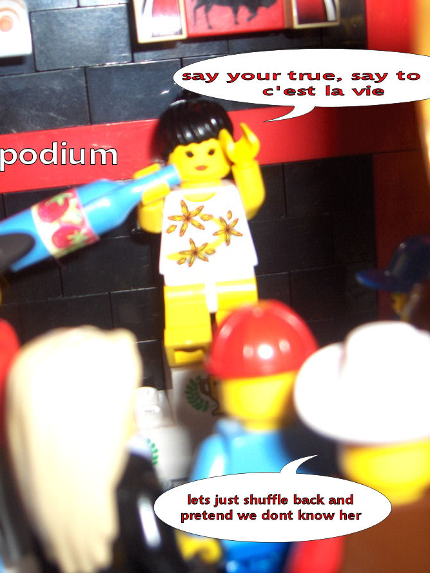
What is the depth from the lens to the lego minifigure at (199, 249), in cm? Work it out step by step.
Edge pixels: (194, 97), (203, 360)
Real size across the view ≈ 4.2 cm
Size in pixels = √((203 - 194)² + (360 - 97)²) = 263 px
Focal length ≈ 930 px
Distance = focal length × real size / size in pixels = 930 × 4.2 / 263 = 14.9 cm
